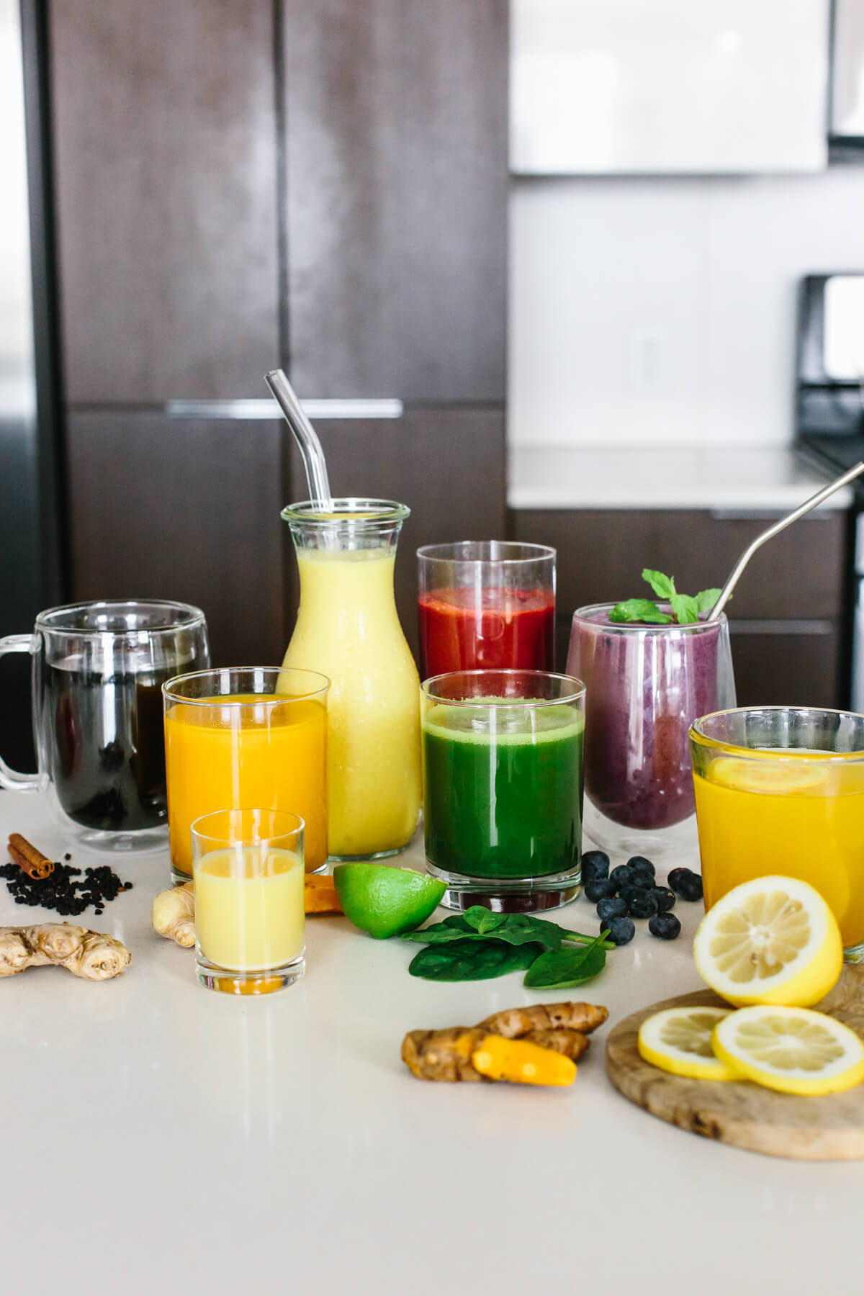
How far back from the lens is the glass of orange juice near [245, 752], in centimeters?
90.8 cm
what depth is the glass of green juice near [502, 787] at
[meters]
0.899 m
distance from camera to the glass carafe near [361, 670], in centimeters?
97.8 cm
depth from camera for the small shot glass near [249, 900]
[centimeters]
82.2 cm
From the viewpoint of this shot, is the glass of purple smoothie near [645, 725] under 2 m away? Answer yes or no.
yes
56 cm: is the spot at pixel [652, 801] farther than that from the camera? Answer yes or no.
yes
